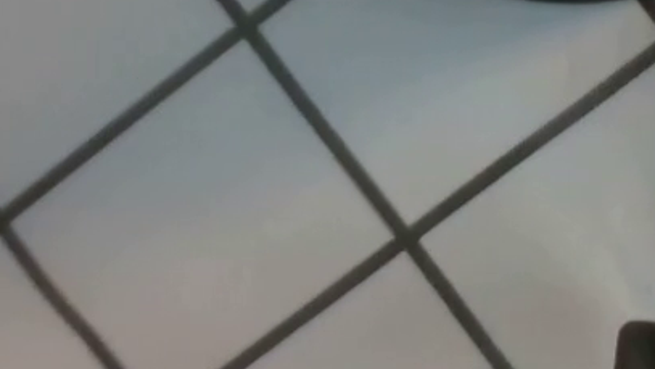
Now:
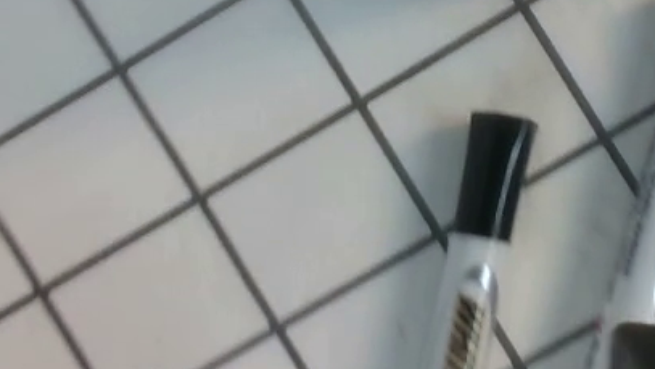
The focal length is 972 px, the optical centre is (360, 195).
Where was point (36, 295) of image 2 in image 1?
out of view
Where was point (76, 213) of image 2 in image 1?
out of view
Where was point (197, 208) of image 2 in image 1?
out of view
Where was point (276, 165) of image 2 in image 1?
[269, 350]
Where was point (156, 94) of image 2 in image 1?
[53, 251]
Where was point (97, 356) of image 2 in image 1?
out of view
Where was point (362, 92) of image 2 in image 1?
[402, 214]
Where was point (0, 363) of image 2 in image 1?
out of view
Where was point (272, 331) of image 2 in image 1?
out of view
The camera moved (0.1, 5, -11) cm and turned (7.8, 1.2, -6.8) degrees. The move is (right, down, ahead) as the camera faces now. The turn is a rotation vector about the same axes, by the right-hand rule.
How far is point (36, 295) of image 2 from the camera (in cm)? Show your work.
Same point in image 1: out of view, so can't triangulate
Depth by eye ≈ 25.9 cm
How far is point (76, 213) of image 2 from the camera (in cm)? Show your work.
Same point in image 1: out of view, so can't triangulate
Depth by eye ≈ 25.9 cm
